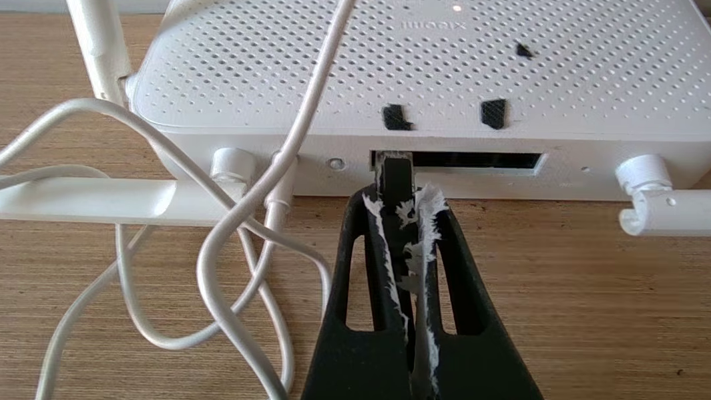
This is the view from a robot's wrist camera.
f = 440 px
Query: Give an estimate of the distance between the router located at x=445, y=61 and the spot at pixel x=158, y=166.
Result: 4.5 inches
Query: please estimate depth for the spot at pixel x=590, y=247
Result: 5.6 inches
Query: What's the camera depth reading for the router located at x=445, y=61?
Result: 5.7 inches
